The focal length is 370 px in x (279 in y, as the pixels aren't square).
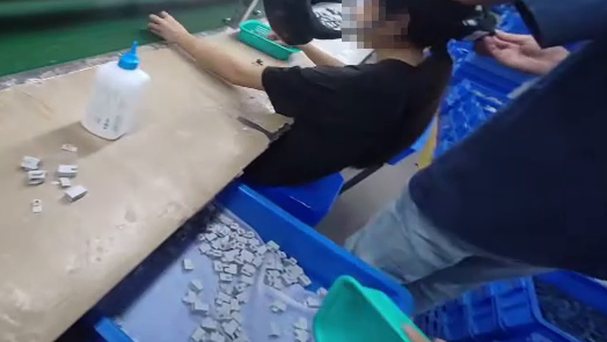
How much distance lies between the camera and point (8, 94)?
454mm

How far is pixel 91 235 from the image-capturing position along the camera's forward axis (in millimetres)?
403

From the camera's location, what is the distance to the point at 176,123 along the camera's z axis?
62.9 cm

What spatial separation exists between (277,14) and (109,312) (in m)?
0.69

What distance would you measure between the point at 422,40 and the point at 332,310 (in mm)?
661

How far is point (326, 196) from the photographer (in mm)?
1136

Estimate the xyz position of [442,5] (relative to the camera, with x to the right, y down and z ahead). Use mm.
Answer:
(255, -421, 783)

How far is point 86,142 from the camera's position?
490 millimetres

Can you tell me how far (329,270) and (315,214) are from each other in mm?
291

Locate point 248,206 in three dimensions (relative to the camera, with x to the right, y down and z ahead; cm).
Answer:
(-11.9, 9.9, 81.2)

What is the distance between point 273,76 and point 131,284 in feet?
1.94

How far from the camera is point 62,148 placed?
1.473 ft

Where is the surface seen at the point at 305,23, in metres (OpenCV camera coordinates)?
(0.006, -0.332, 0.631)

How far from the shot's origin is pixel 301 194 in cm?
107.5

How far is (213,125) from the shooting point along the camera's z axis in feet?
2.22

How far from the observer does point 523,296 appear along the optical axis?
161.1 cm
